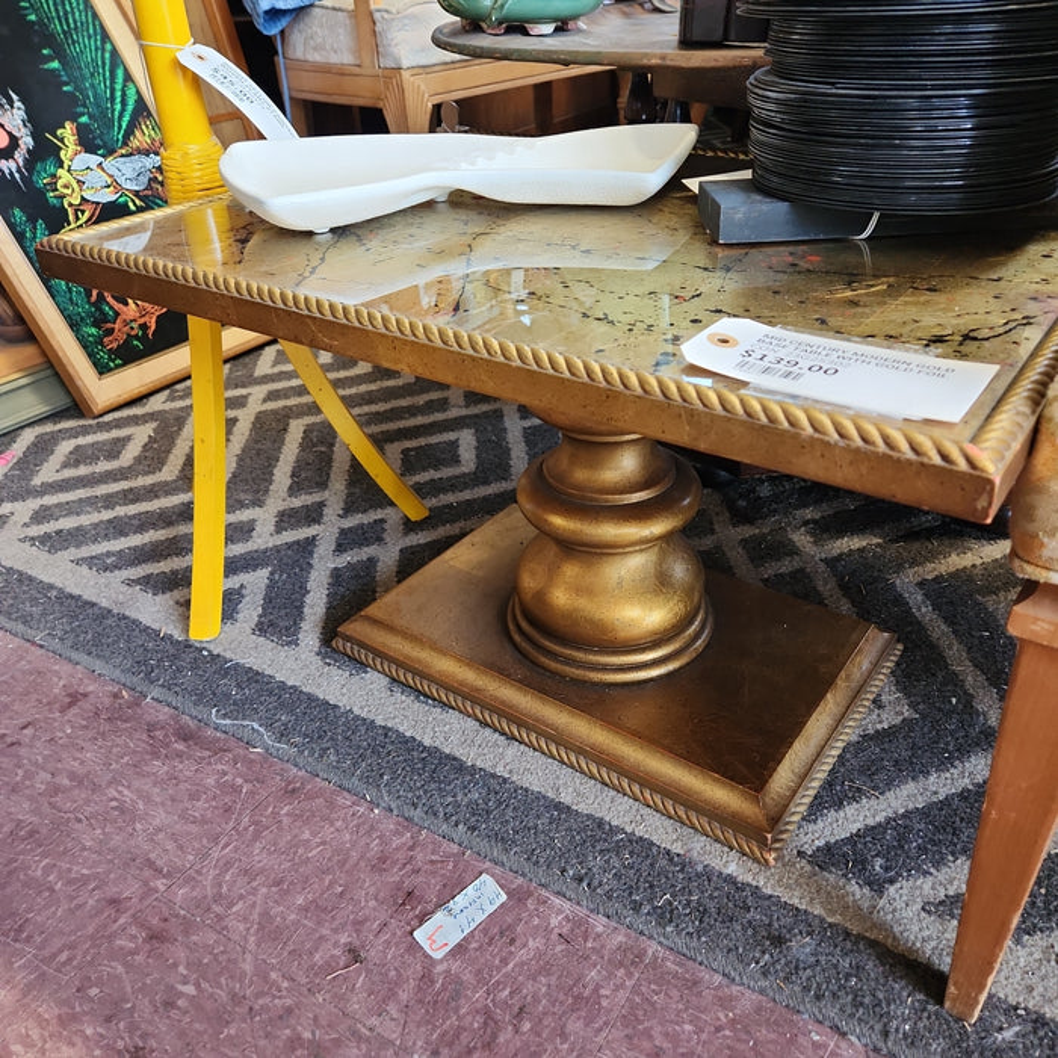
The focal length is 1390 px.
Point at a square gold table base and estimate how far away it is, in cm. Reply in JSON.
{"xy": [647, 729], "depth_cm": 98.7}
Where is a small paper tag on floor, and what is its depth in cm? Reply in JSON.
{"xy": [460, 916], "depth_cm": 90.1}
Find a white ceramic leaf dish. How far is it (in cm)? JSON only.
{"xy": [443, 170], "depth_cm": 102.0}
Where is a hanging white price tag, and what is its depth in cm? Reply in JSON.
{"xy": [238, 89], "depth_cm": 104.7}
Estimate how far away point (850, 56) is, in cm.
81.8
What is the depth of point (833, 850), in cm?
92.9
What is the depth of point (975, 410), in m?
0.708
